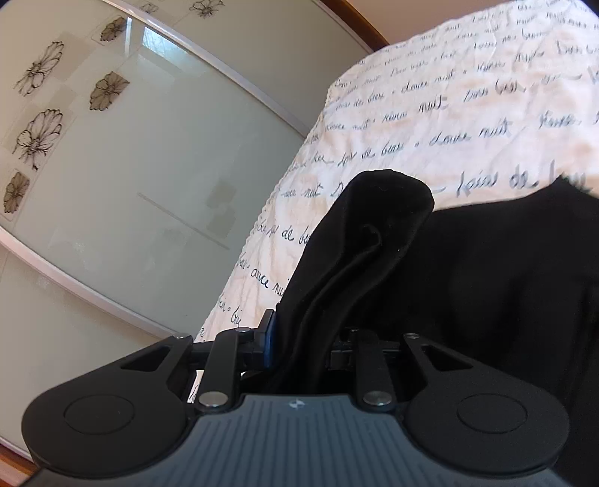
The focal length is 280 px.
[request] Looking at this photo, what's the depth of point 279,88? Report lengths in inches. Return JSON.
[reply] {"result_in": 33.9}
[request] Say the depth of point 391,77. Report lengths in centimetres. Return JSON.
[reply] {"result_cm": 39.0}
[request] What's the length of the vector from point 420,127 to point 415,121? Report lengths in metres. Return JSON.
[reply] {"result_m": 0.019}
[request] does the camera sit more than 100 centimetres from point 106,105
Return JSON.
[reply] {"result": false}
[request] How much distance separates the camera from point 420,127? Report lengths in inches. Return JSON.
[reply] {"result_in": 11.2}
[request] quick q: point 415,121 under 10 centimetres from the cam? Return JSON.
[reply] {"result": false}
